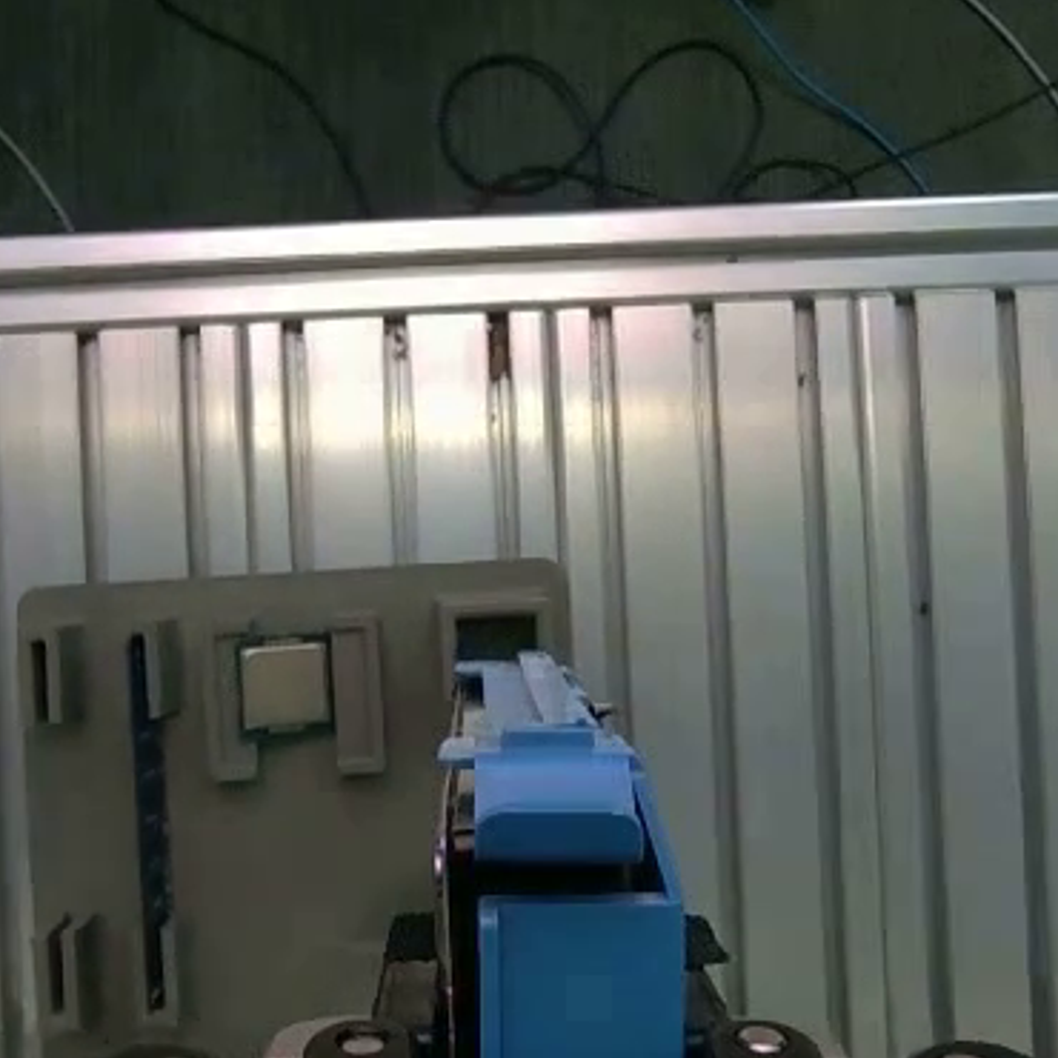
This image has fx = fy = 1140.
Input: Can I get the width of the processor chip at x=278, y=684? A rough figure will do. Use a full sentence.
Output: The processor chip at x=278, y=684 has a width of 3 centimeters.
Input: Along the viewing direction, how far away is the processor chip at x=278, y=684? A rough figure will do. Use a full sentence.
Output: From the lens, the processor chip at x=278, y=684 is about 42 centimeters away.
